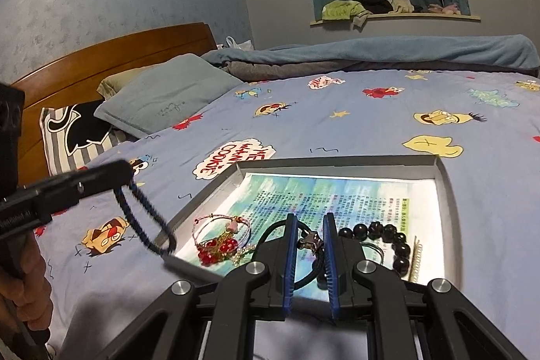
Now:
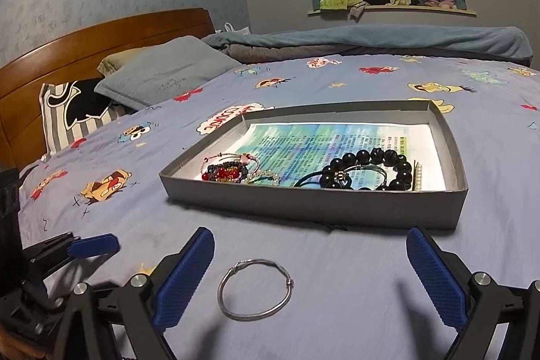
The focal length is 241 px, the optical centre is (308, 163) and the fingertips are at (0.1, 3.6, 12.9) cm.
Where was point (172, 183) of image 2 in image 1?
[166, 254]
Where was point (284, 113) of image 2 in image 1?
[280, 165]
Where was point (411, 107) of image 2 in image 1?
[416, 162]
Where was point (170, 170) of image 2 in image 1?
[164, 236]
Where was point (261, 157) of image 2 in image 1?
[255, 220]
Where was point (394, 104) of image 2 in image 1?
[397, 159]
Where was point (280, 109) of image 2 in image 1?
[277, 160]
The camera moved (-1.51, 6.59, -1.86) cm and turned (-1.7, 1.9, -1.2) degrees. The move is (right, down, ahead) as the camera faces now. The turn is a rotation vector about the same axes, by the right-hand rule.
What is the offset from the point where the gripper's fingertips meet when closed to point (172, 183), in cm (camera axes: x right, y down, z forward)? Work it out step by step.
Same point in image 1: (166, 254)
Lens distortion: too large to triangulate
Depth ~ 22.4 cm
Right of the camera ~ -14.3 cm
Down from the camera ~ 2.1 cm
Offset = (right, down, depth) - fingertips = (-14.3, 2.1, 22.4) - (0.1, 3.6, 12.9) = (-14.4, -1.5, 9.5) cm
Between the fingers? no
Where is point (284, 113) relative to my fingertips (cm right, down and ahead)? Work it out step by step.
Same point in image 1: (280, 165)
Lens distortion: small
Corrected for the turn = (280, 165) rotated by (1.7, -1.9, 1.2) degrees = (272, 157)
Disparity in y = 157 - 113 = 44 px
Pixels from centre = 157 - 163 = -6 px
Depth = (focal length * move down - pixels from centre * move ahead) / disparity = (241 * 6.59 - (-6) * (-1.86)) / 44 = (1588.19 - 11.16) / 44 = 1577.03 / 44 = 35.8 cm
Right of the camera ~ -3.6 cm
Down from the camera ~ -7.6 cm
Offset = (right, down, depth) - fingertips = (-3.6, -7.6, 35.8) - (0.1, 3.6, 12.9) = (-3.7, -11.2, 22.9) cm
Between the fingers? no
